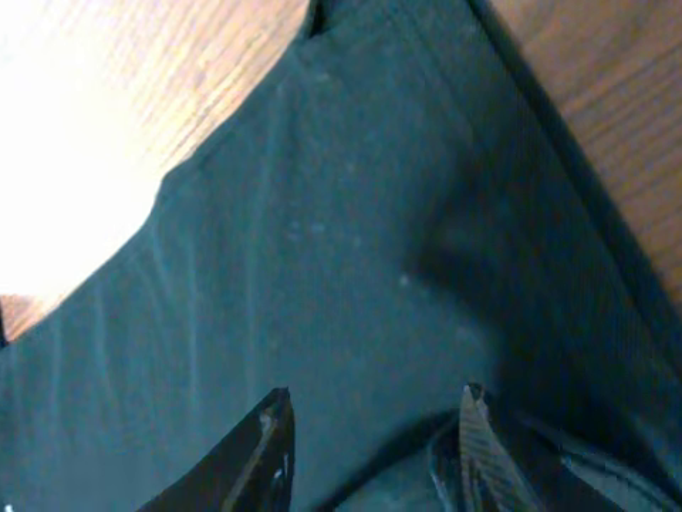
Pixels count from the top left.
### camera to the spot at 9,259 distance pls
approximately 32.5 cm

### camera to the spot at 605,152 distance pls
approximately 10.2 cm

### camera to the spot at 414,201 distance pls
approximately 13.4 cm

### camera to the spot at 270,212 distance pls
approximately 17.1 cm

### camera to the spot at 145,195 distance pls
approximately 22.0 cm

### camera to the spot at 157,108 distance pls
approximately 21.1 cm

